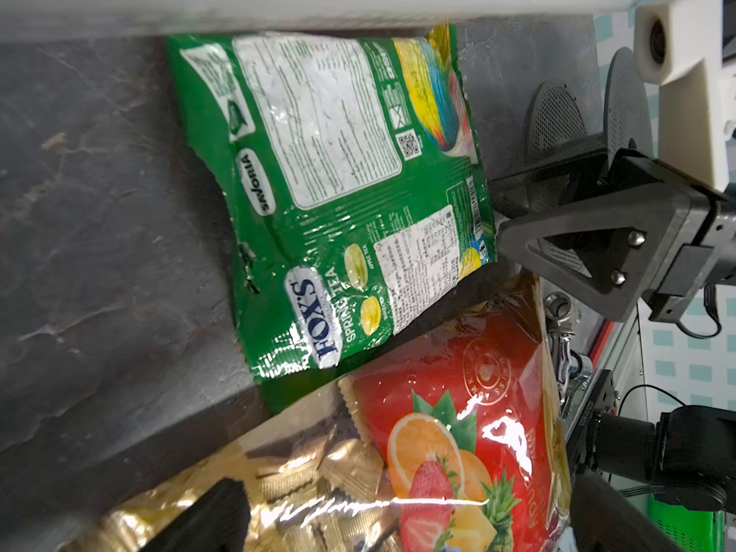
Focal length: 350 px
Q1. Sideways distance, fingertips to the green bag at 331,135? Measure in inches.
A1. left: 1.2 in

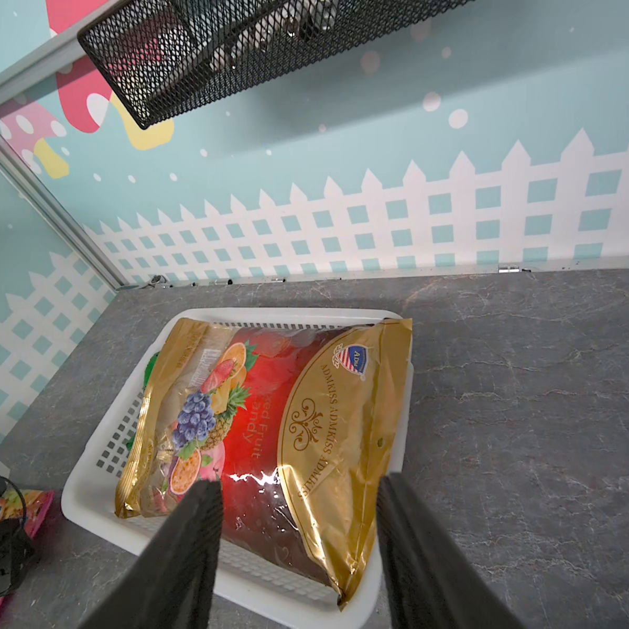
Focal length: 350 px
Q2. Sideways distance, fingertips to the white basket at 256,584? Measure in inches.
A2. left: 1.4 in

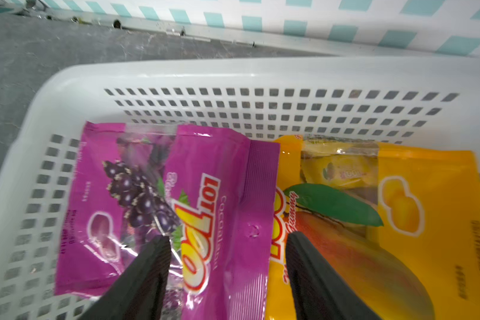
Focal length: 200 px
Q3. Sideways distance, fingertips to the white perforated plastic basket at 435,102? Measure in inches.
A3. right: 5.8 in

